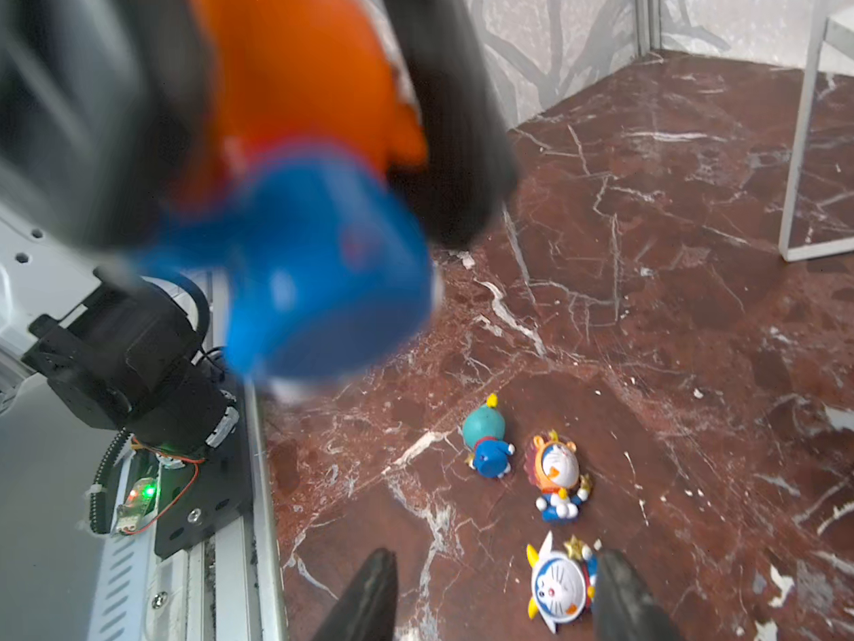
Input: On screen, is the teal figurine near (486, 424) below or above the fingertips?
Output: Above.
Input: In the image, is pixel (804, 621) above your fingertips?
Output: No.
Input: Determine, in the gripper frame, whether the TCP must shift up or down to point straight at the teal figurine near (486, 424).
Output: Down.
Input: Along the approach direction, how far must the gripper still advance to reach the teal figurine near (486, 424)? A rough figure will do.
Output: 18 cm.
